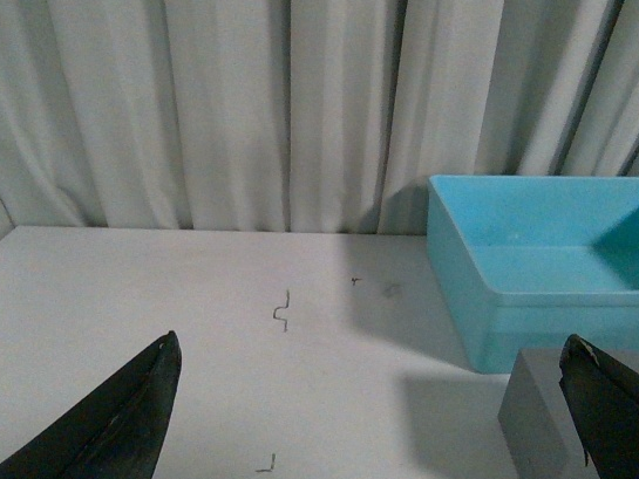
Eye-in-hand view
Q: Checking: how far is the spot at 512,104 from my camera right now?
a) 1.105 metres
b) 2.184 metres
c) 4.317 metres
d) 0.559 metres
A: d
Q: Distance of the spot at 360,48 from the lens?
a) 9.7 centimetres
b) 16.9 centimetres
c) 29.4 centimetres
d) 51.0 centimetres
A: d
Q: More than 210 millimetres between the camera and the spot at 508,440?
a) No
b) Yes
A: b
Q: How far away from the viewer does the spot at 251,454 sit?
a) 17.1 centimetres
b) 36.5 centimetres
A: b
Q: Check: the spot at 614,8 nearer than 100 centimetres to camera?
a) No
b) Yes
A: b
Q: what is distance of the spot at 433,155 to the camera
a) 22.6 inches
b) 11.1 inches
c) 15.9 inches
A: a
